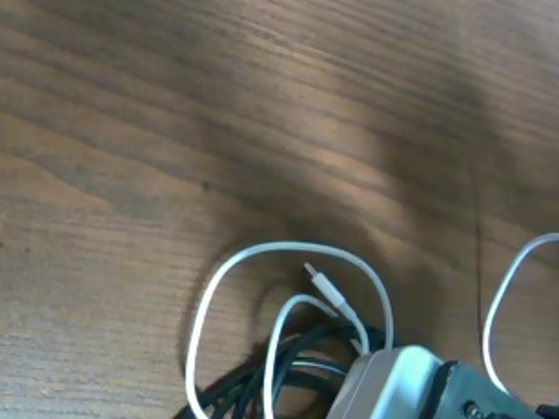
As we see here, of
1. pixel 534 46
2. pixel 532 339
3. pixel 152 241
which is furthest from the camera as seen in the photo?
pixel 534 46

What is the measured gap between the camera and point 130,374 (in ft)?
0.744

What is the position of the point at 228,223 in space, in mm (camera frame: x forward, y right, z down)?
(256, -23, 6)

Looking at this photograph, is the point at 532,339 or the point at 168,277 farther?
the point at 532,339

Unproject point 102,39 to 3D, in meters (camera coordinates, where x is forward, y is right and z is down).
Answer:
(0.236, -0.072, -0.070)

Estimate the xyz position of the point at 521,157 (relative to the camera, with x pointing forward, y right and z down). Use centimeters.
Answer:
(34.9, 12.8, -2.7)

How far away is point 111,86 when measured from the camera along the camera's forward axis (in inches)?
9.28

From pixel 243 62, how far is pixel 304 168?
5.5cm

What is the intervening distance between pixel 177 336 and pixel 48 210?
0.073 metres

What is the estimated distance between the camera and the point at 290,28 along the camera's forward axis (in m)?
0.283

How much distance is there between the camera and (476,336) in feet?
1.050

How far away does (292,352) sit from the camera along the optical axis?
0.255 meters

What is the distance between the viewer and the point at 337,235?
0.931 ft

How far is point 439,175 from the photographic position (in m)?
0.319

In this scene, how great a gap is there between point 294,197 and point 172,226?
6.1 cm

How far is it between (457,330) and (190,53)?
19.0 centimetres

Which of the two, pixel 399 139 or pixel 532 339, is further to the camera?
pixel 532 339

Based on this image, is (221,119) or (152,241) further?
(221,119)

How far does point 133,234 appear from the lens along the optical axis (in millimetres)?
234

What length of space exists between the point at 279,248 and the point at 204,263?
0.120 feet

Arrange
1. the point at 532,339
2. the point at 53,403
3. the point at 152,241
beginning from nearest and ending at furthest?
1. the point at 53,403
2. the point at 152,241
3. the point at 532,339

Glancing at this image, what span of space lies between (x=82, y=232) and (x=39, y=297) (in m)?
0.030

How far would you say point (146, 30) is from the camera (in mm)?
246
